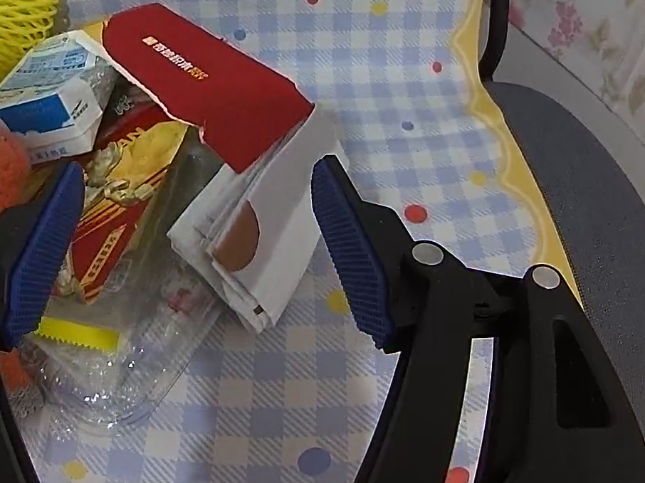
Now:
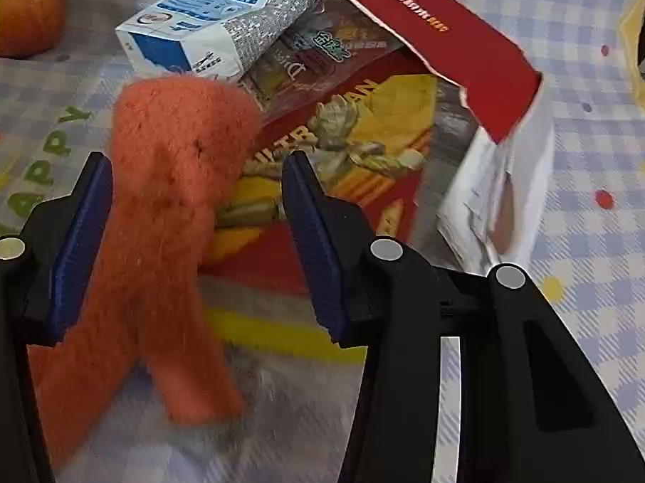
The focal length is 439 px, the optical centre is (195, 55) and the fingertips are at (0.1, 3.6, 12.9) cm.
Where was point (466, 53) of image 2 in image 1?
[215, 96]
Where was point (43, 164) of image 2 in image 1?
out of view
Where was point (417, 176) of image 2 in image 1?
[144, 205]
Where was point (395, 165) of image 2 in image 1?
[131, 197]
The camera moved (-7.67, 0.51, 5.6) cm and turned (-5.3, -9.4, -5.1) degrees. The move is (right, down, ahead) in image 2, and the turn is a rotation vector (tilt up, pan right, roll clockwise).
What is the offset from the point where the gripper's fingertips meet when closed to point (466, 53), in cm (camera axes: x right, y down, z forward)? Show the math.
Same point in image 1: (215, 96)
Lens distortion: too large to triangulate
Estimated depth ≈ 18.6 cm
Right of the camera ≈ 13.3 cm
Down from the camera ≈ -0.1 cm
From the fingertips = (right, down, depth) − fingertips = (13.3, -0.1, 18.6) − (0.1, 3.6, 12.9) = (13.2, -3.7, 5.7) cm
Between the fingers? no
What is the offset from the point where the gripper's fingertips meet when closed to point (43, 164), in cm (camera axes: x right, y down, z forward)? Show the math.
Same point in image 1: out of view, so can't triangulate
Estimated depth ≈ 24.4 cm
Right of the camera ≈ -9.0 cm
Down from the camera ≈ 6.5 cm
From the fingertips = (right, down, depth) − fingertips = (-9.0, 6.5, 24.4) − (0.1, 3.6, 12.9) = (-9.1, 2.9, 11.5) cm
Between the fingers? no
